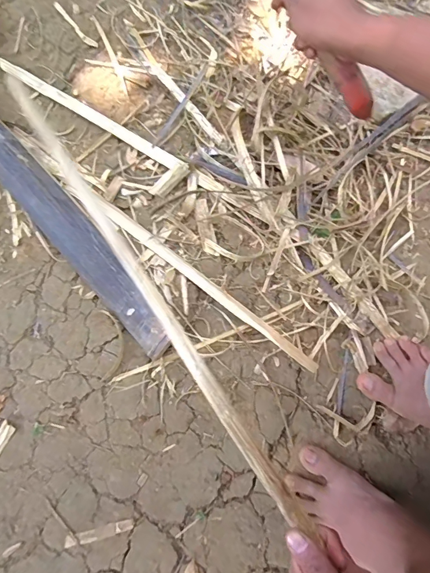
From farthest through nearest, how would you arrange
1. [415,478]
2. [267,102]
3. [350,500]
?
[267,102]
[415,478]
[350,500]

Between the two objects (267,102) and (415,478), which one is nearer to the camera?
(415,478)

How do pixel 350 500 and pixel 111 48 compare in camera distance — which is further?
pixel 111 48

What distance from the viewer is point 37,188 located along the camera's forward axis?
1.857ft

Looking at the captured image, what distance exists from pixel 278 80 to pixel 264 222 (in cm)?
23.6

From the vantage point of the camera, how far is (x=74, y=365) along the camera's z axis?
549 millimetres

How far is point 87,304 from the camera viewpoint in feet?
1.826

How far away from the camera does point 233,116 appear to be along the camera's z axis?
59.7cm

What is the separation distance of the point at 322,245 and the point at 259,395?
24.0cm

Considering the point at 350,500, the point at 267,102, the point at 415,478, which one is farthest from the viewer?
the point at 267,102

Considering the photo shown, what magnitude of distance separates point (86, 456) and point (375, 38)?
60.1 cm

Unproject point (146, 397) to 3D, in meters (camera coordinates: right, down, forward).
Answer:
(-0.095, 0.153, 0.541)

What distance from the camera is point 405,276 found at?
582mm

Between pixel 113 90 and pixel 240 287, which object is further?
pixel 113 90

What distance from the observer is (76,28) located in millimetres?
680

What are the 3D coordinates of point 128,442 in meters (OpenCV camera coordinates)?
(-0.119, 0.213, 0.536)

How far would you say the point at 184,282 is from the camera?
563mm

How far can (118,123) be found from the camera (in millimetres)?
624

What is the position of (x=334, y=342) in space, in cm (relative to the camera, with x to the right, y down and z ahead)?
(17.3, 8.0, 56.8)

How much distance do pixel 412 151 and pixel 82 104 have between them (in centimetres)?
53.5

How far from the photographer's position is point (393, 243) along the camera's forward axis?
0.598 metres

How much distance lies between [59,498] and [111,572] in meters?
0.115

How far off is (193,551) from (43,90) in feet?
2.417
